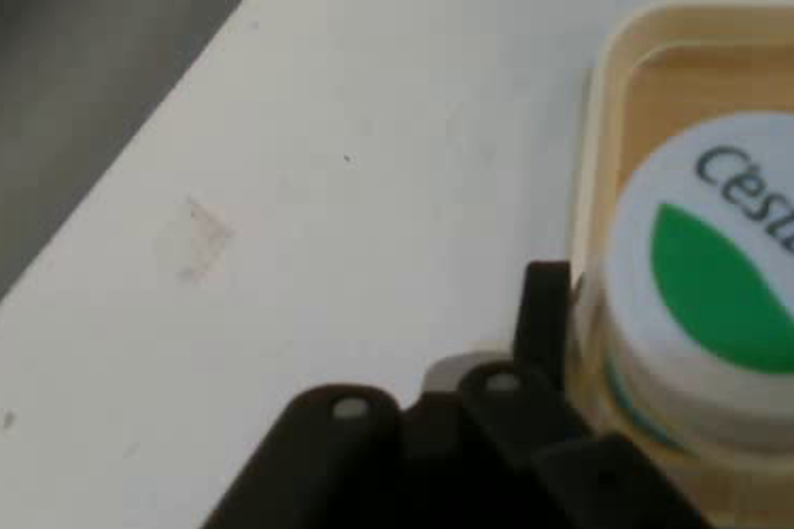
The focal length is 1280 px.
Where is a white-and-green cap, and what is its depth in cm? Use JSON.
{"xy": [773, 262], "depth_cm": 14.2}
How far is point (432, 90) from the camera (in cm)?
36.6
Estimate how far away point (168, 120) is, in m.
0.387
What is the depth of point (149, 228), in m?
0.376
